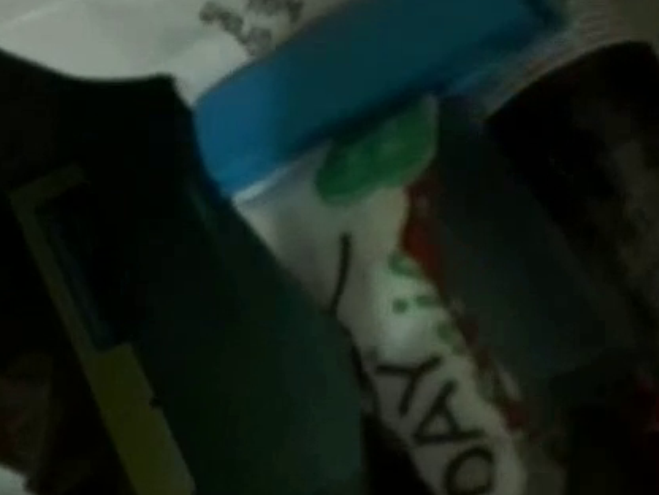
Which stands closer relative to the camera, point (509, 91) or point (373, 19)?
point (373, 19)

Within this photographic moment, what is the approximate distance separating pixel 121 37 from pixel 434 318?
64 millimetres

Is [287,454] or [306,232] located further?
[287,454]

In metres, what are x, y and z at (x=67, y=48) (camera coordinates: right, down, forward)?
(-0.038, -0.029, 0.172)

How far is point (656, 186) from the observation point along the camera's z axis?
0.251 m

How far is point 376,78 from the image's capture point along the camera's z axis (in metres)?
0.151

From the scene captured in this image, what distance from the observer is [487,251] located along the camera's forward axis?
201mm

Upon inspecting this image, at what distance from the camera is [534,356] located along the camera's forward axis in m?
0.191

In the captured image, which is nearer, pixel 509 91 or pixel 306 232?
pixel 306 232

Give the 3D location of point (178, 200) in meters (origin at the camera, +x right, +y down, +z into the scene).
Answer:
(-0.029, -0.009, 0.223)

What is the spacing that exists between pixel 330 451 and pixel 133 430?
0.406 feet

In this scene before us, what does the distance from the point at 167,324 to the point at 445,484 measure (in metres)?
0.096

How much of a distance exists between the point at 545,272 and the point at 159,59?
0.079 m

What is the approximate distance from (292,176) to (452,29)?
0.092 ft

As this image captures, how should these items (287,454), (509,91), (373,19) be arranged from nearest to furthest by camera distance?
(373,19) → (287,454) → (509,91)

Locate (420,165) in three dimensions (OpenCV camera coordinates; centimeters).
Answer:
(1.2, -1.0, 15.1)

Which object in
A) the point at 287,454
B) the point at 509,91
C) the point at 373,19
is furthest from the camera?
the point at 509,91

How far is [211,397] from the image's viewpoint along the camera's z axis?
0.711 ft

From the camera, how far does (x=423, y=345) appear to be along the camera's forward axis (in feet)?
0.482

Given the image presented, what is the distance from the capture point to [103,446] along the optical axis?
1.032ft

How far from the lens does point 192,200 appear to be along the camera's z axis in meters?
0.220

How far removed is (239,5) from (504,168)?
0.070 meters

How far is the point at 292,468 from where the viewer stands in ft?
0.656
